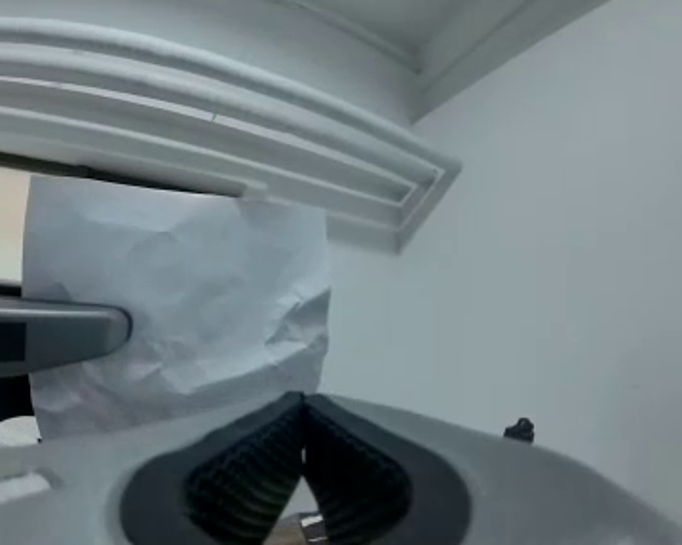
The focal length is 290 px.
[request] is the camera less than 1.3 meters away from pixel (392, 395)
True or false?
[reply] false
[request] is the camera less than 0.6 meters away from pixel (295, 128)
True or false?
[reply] false
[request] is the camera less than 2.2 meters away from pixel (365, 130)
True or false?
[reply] true
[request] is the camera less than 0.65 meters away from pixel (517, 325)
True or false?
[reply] false
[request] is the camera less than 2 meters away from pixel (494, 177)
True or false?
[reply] true
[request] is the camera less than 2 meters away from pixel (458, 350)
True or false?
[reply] true
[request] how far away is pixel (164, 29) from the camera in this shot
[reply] 1.11 meters
